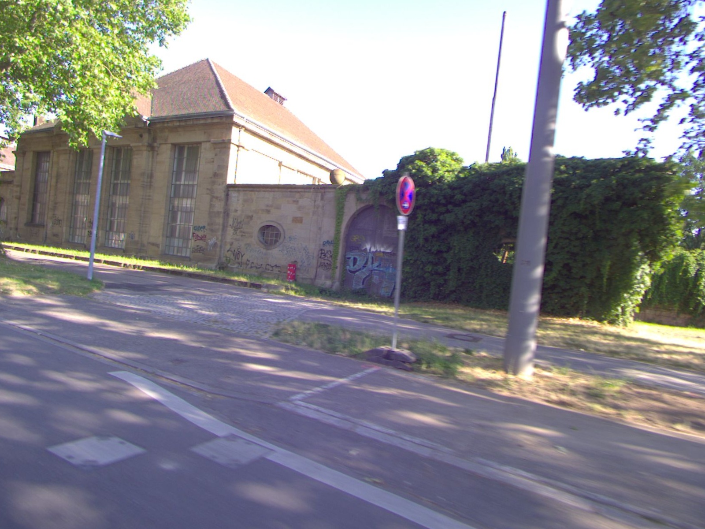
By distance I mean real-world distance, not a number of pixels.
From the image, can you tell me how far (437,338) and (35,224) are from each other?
34445mm

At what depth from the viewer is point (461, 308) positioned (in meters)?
16.5

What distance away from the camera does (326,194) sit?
792 inches

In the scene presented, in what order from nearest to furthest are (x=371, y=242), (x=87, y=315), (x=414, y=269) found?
(x=87, y=315) < (x=414, y=269) < (x=371, y=242)

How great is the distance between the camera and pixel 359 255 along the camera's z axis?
64.5 feet

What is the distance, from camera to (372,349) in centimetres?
765

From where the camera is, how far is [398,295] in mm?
17899

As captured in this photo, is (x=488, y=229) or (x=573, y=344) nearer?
(x=573, y=344)

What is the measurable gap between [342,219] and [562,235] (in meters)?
9.01

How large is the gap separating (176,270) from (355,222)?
854 centimetres

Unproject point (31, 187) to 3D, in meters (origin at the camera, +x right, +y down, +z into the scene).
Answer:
(-24.22, -5.63, 32.39)

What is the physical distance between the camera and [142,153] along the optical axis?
1016 inches

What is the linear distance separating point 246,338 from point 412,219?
11271 mm

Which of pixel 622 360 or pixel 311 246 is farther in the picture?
pixel 311 246

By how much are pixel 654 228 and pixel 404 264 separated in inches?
335

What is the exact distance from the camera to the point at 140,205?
84.5 ft

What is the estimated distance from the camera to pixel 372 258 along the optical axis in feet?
63.6

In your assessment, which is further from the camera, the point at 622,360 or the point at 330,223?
the point at 330,223

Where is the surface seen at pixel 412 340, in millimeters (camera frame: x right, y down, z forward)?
(1207, 1473, 8768)

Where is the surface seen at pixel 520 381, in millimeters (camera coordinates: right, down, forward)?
(2533, 1713, 6606)

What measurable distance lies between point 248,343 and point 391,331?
3.69 metres

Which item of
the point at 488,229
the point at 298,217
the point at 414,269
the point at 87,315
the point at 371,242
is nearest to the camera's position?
the point at 87,315

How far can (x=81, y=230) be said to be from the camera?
28989mm
